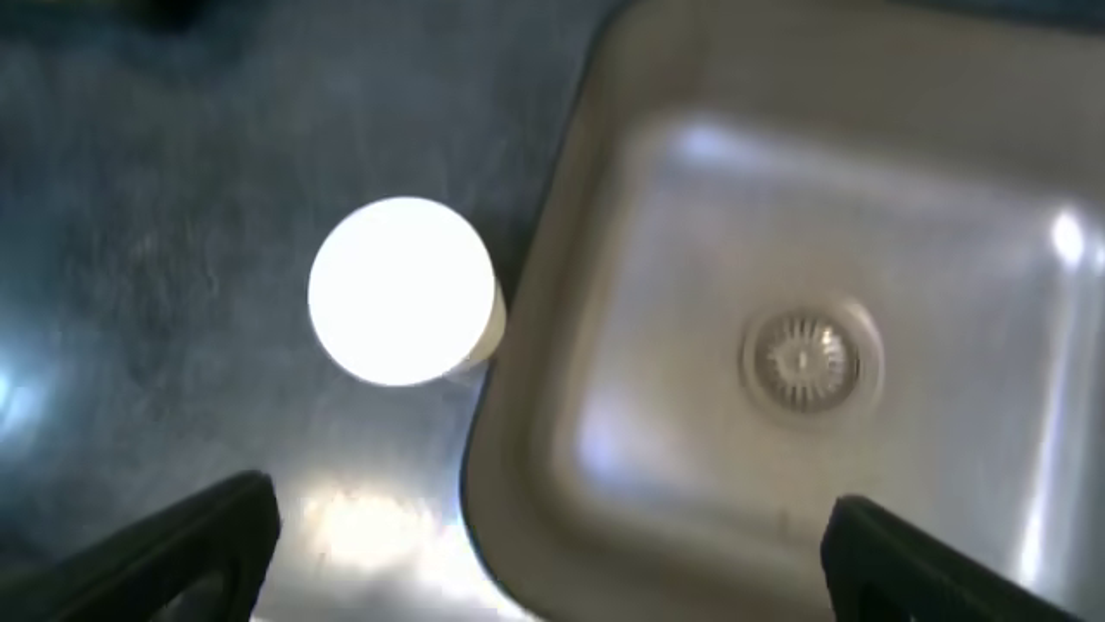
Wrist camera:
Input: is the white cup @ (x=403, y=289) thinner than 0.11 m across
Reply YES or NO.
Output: YES
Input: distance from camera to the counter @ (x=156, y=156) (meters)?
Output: 0.337 m.
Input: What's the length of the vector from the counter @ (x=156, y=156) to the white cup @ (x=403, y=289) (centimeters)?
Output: About 23.3 cm.
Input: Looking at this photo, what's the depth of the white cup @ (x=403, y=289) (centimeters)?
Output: Around 21.7 cm.
